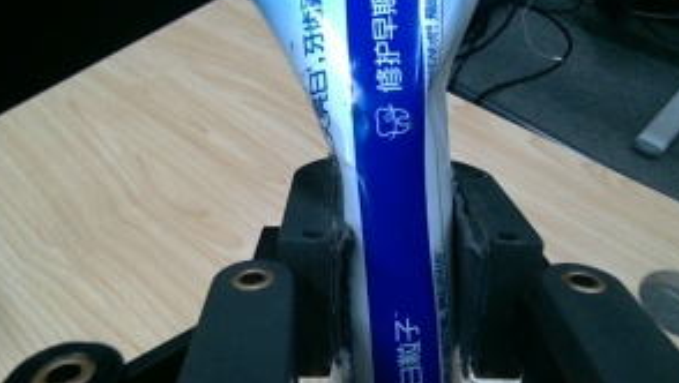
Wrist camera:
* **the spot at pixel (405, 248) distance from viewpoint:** 0.08 m
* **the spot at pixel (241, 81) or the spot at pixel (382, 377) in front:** the spot at pixel (382, 377)
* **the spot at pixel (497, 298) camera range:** 0.08 m
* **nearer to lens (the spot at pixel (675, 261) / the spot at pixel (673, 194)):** the spot at pixel (675, 261)
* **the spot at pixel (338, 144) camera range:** 0.09 m
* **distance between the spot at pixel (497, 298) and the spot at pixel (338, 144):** 0.04 m
